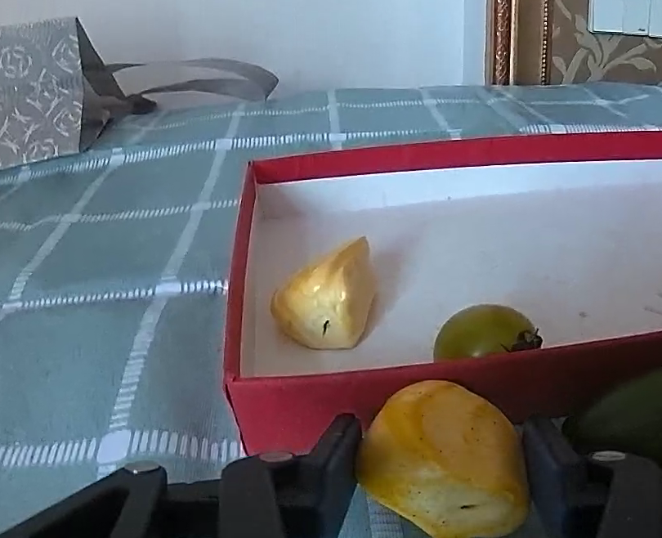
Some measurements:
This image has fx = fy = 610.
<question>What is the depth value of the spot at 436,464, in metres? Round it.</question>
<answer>0.13 m</answer>
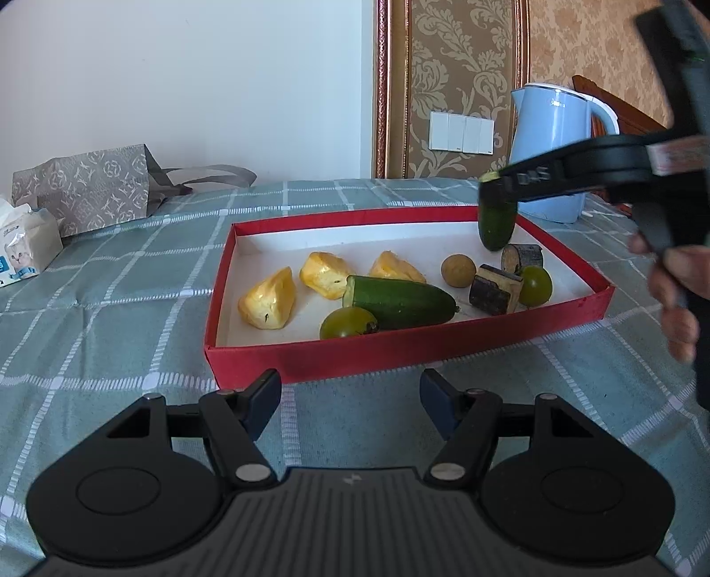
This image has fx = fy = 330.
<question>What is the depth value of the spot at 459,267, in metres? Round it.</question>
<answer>0.27 m</answer>
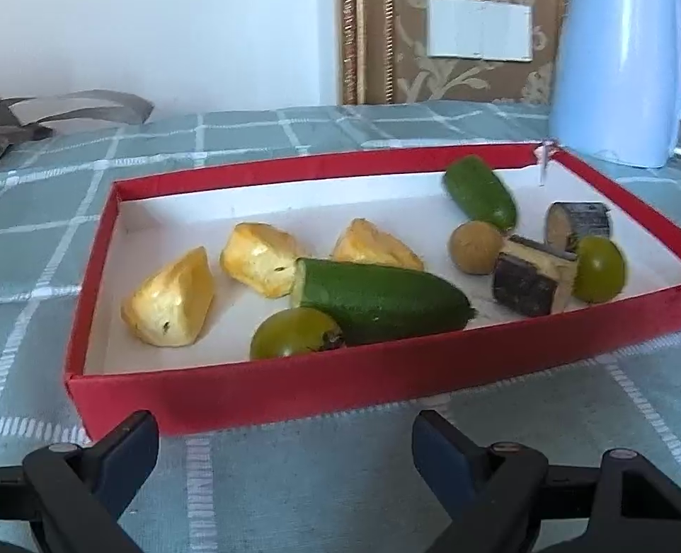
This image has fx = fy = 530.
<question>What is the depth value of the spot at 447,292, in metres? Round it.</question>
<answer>0.22 m</answer>
